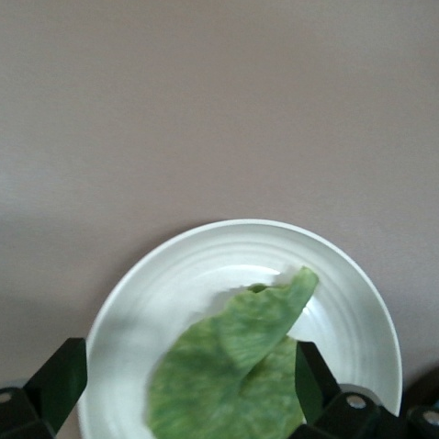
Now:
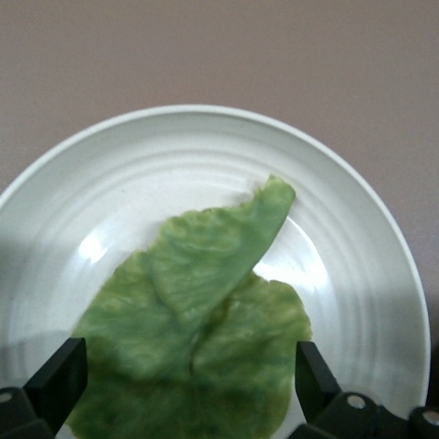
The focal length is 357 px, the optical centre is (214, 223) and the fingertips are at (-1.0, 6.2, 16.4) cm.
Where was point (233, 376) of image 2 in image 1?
[265, 404]
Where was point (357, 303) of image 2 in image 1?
[354, 357]
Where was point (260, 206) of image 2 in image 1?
[294, 289]
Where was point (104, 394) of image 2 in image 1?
[179, 412]
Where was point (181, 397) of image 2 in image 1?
[230, 417]
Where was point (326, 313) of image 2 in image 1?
[332, 362]
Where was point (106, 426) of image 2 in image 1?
[176, 433]
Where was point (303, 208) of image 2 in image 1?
[322, 286]
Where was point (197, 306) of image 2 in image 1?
[249, 359]
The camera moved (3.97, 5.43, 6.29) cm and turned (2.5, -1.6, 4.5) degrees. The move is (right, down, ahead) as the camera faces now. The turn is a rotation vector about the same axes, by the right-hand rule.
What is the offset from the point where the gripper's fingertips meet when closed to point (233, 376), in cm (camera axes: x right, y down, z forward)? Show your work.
In image 1: (265, 404)
Lens distortion: small
Without the rotation = (265, 404) rotated by (-2.5, 1.6, -4.5) degrees = (292, 420)
Parallax in x = 292 − 233 = 59 px
Pixels from centre = 292 − 214 = 78 px
Depth = (focal length × move right − pixels from centre × move ahead) ÷ parallax = (357 × 3.97 − 78 × 6.29) ÷ 59 = (1417.29 − 490.62) ÷ 59 = 926.67 ÷ 59 = 15.7 cm
Right of the camera = (x − centre x) × depth ÷ focal length = (233 − 214) × 15.7 ÷ 357 = 0.8 cm
Down from the camera = (y − centre y) × depth ÷ focal length = (376 − 223) × 15.7 ÷ 357 = 6.7 cm
From the fingertips = (right, down, depth) − fingertips = (0.8, 6.7, 15.7) − (-1.0, 6.2, 16.4) = (1.8, 0.5, -0.7) cm
If I closed now, would that point be between the fingertips? yes
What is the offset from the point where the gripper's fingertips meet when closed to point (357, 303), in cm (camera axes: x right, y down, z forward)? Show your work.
In image 1: (354, 357)
Lens distortion: small
Without the rotation = (354, 357) rotated by (-2.5, 1.6, -4.5) degrees = (379, 365)
Parallax in y = 365 − 303 = 62 px
Pixels from centre = 365 − 223 = 142 px
Depth = (focal length × move down − pixels from centre × move ahead) ÷ parallax = (357 × 5.43 − 142 × 6.29) ÷ 62 = (1938.51 − 893.18) ÷ 62 = 1045.33 ÷ 62 = 16.9 cm
Right of the camera = (x − centre x) × depth ÷ focal length = (357 − 214) × 16.9 ÷ 357 = 6.8 cm
Down from the camera = (y − centre y) × depth ÷ focal length = (303 − 223) × 16.9 ÷ 357 = 3.8 cm
From the fingertips = (right, down, depth) − fingertips = (6.8, 3.8, 16.9) − (-1.0, 6.2, 16.4) = (7.8, -2.4, 0.5) cm
If I closed now, would that point be between the fingertips? no
